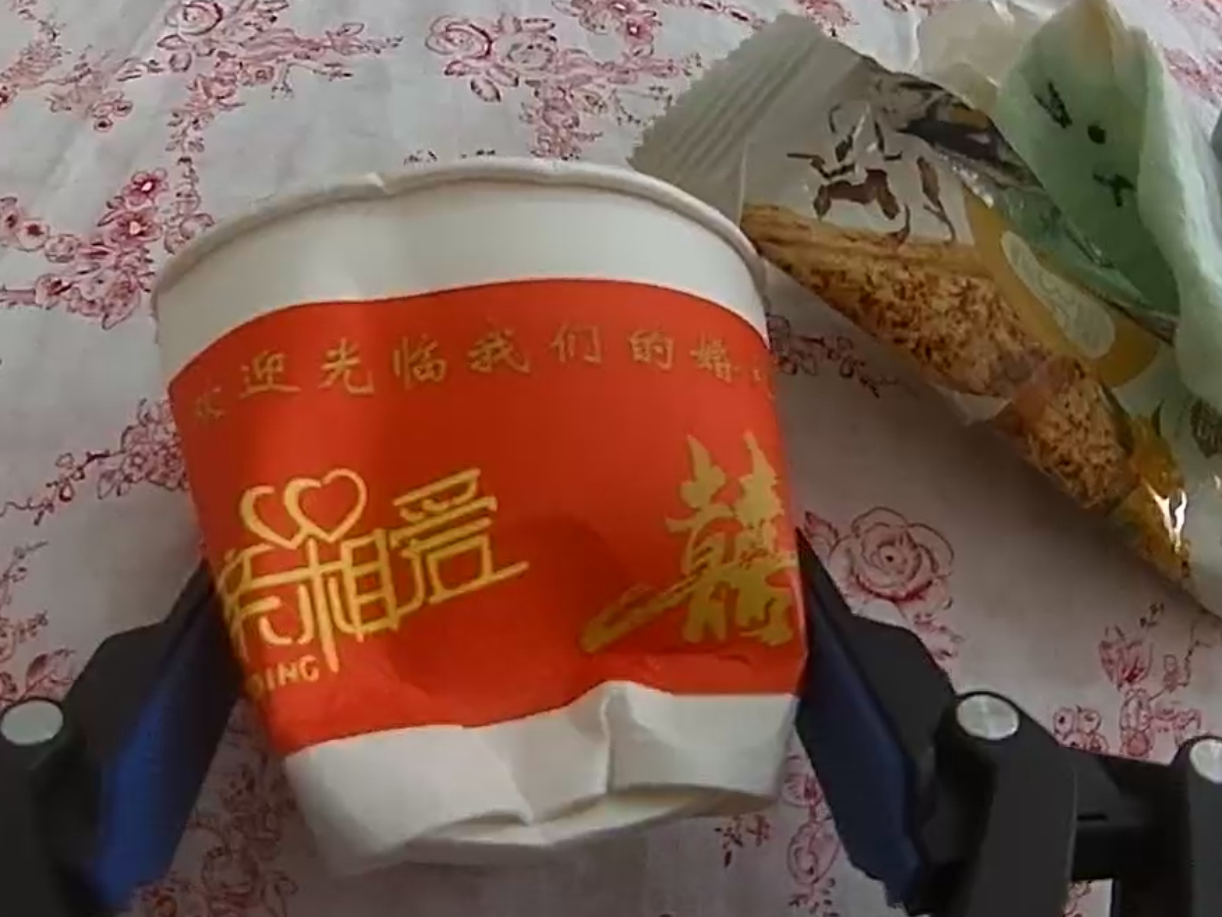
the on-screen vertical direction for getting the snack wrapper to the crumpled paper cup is down
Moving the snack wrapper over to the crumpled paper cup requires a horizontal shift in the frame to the left.
